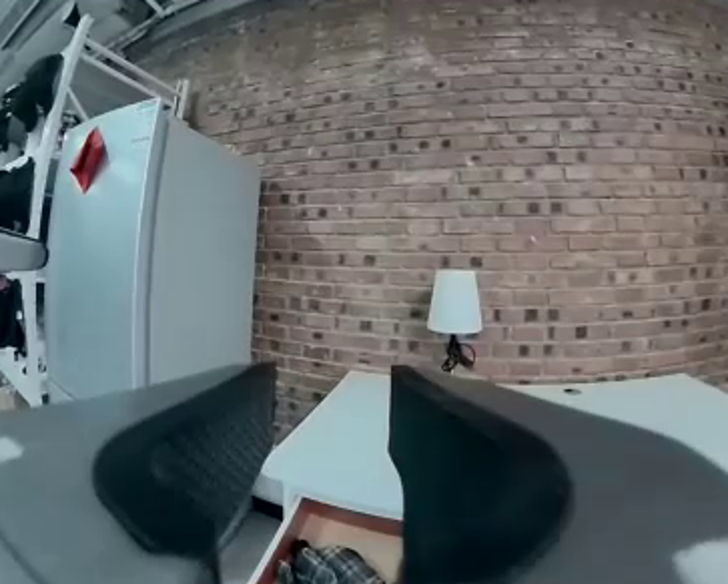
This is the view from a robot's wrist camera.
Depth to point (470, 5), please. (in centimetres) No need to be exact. ~84 cm
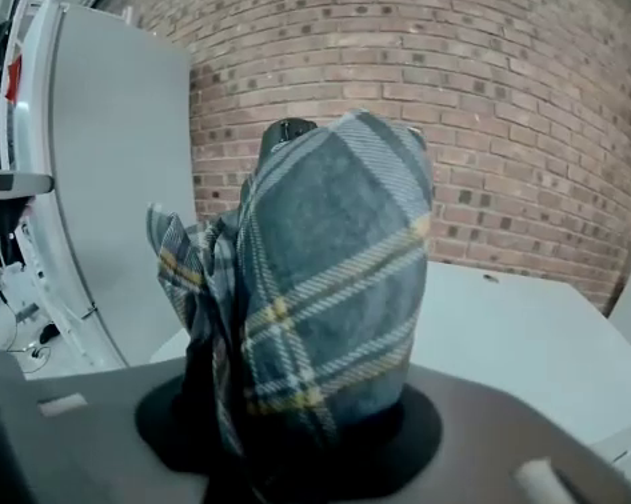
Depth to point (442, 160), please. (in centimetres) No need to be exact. ~54 cm
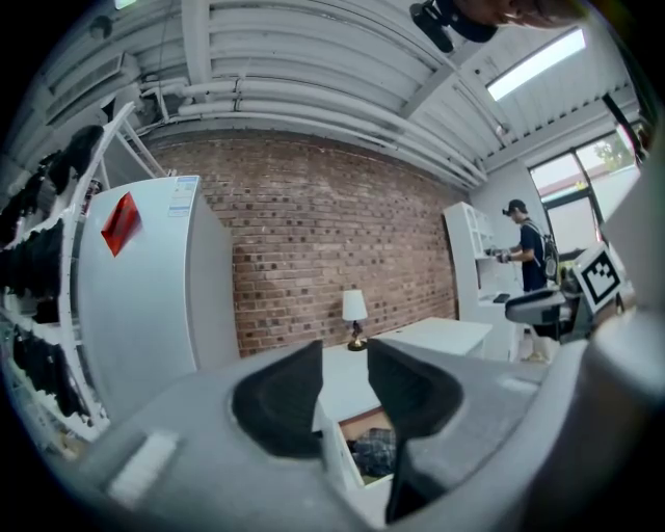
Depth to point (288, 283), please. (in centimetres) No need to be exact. ~95 cm
